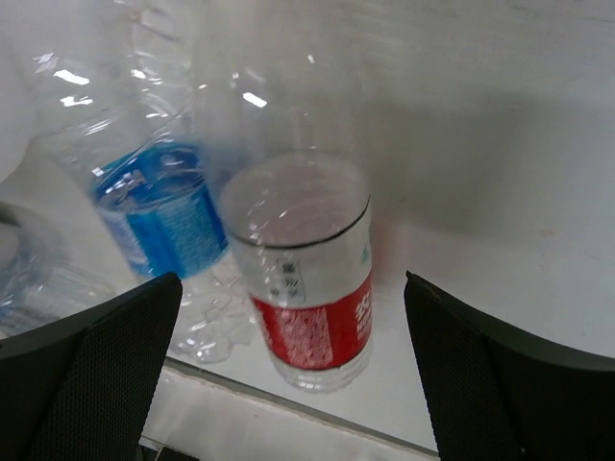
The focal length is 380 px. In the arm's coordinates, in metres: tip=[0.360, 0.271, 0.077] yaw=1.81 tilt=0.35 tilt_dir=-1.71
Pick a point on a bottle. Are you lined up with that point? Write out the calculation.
Bottle: pixel (279, 91)
Where the gripper would land: (291, 278)
Offset right in the image ≈ -0.025 m
Offset up in the image ≈ 0.050 m
Image right, in the arm's axes = (cos(yaw), sin(yaw)) = (cos(1.81), sin(1.81)) = (-0.237, 0.972)
Image up, in the arm's axes = (-sin(yaw), cos(yaw)) = (-0.972, -0.237)
Move = offset right × image right + offset up × image up = -0.025 × (-0.237, 0.972) + 0.050 × (-0.972, -0.237) = (-0.043, -0.036) m
Target = tip + move = (0.360, 0.271) + (-0.043, -0.036) = (0.317, 0.235) m
Distance to move = √((-0.043)² + (-0.036)²) = 0.056 m
Lined up (within 0.02 m)? 0.056 ≥ 0.02, so no
